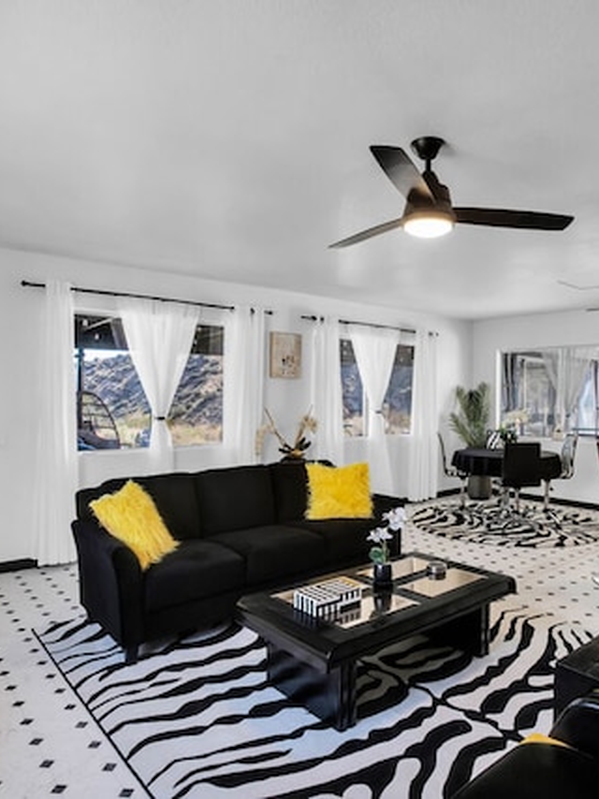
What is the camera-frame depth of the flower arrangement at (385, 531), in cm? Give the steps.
Opposite edges: (395, 507), (379, 563)
Actual size across the line of sight ≈ 30.8 cm
Apparent size = √((395 - 379)² + (563 - 507)²) = 58 px
Focal length ≈ 570 px
Distance = focal length × actual size / apparent size = 570 × 30.8 / 58 = 302.7 cm
